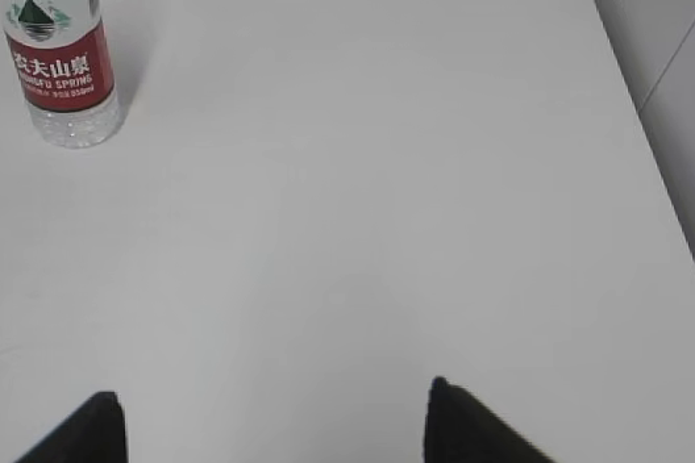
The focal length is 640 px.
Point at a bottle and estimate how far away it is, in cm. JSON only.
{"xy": [55, 36], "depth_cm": 41.5}
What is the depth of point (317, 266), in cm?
42.8
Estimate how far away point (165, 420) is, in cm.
35.8
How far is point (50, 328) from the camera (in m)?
0.388
